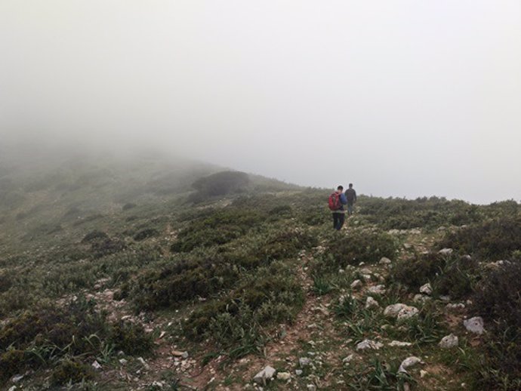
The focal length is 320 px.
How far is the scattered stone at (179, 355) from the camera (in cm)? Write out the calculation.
Endpoints: (171, 353), (188, 355)
True size ≈ 35.0 cm
Apparent size = √((188 - 171)² + (355 - 353)²) = 17 px
Distance from the camera = focal length × true size / apparent size = 320 × 35.0 / 17 = 658.8 cm
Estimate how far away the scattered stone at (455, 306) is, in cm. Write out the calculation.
Endpoints: (445, 306), (465, 306)
True size ≈ 36.3 cm
Apparent size = 465 - 445 = 20 px
Distance from the camera = focal length × true size / apparent size = 320 × 36.3 / 20 = 580.8 cm
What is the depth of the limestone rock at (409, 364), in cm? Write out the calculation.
Endpoints: (398, 371), (419, 358)
True size ≈ 38.5 cm
Apparent size = √((419 - 398)² + (371 - 358)²) = 25 px
Distance from the camera = focal length × true size / apparent size = 320 × 38.5 / 25 = 492.8 cm
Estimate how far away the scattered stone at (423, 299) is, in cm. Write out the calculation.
Endpoints: (414, 296), (430, 300)
True size ≈ 34.7 cm
Apparent size = √((430 - 414)² + (300 - 296)²) = 16 px
Distance from the camera = focal length × true size / apparent size = 320 × 34.7 / 16 = 694.0 cm
